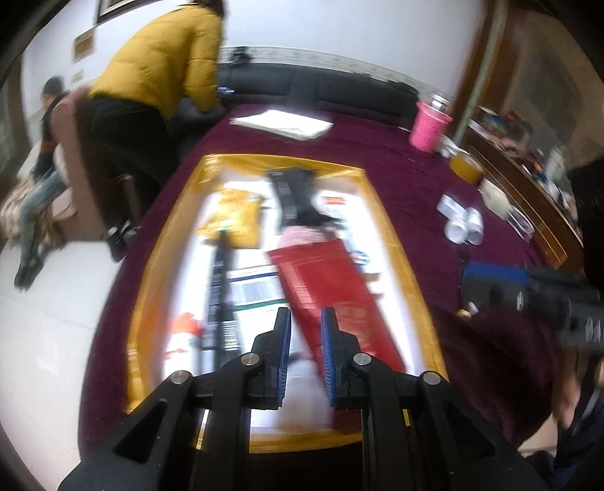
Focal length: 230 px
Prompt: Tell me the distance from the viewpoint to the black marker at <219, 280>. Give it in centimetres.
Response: 18.2 cm

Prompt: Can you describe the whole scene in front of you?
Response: An open white container edged with shiny golden tape sits on a dark purple cloth, holding a mix of packets and other small items. My two black gripper fingers reach in from the bottom of the view. Behind the table, a person in a yellow jacket is leaning over, and another person is sitting further back on the left.

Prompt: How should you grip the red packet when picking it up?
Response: Gently, by an edge, without squeezing hard.

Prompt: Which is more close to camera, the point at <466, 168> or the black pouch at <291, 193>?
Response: The black pouch

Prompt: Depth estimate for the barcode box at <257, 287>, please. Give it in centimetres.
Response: 17.0 cm

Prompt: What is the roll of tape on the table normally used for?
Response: It is normally used for sticking things together or sealing packages.

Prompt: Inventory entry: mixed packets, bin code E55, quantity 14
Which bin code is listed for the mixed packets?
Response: The bin code listed for the mixed packets is E55.

